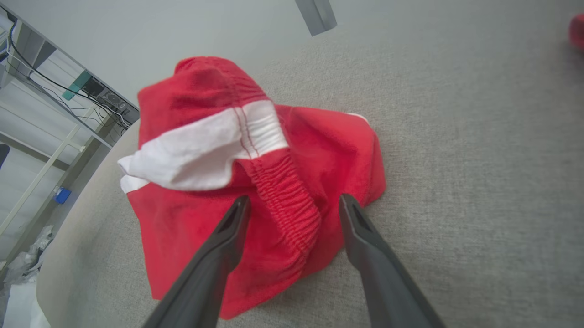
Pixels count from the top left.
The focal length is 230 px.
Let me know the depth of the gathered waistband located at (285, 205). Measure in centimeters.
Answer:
about 10.1 cm
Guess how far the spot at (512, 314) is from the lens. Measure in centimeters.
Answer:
about 8.7 cm
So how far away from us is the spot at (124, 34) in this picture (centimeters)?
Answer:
about 71.0 cm
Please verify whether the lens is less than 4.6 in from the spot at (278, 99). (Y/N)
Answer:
N
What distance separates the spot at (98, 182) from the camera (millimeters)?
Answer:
about 464 mm
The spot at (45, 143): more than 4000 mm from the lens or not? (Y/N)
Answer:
N
